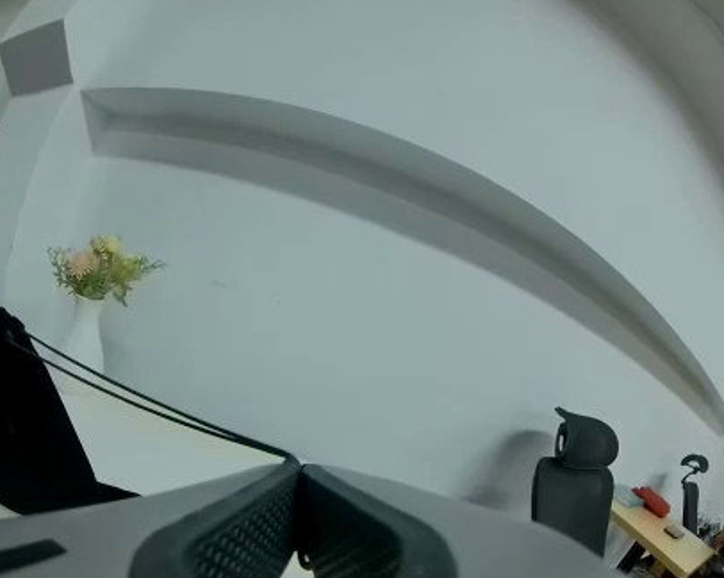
What's the distance to point [111, 355] from the camera position?
A. 1129 millimeters B. 289 millimeters C. 146 millimeters D. 571 millimeters
=> D
Please tell me the depth of point [416, 197] as seen from the camera.
A. 491 millimeters B. 737 millimeters
=> B
Looking from the camera, how much further away is point [457, 468] than point [107, 350]?
A. 382 millimeters B. 182 millimeters
=> B
How far is point [312, 125] from where the picture was taken?
A. 3751 millimeters B. 1104 millimeters C. 599 millimeters D. 2034 millimeters
=> C
Any idea how far point [111, 355] is from point [526, 423]?
A. 1351 millimeters B. 2199 millimeters C. 830 millimeters D. 3577 millimeters
=> A
Can you measure point [416, 197] to point [107, 350]?
A. 1004 millimeters B. 512 millimeters C. 1969 millimeters
=> A
In this picture, how far from the camera is point [526, 423]?
A. 797 millimeters B. 1569 millimeters C. 6078 millimeters D. 3088 millimeters
=> A
distance camera point [227, 407]
A. 2761 millimeters B. 633 millimeters C. 1322 millimeters D. 5769 millimeters
=> B
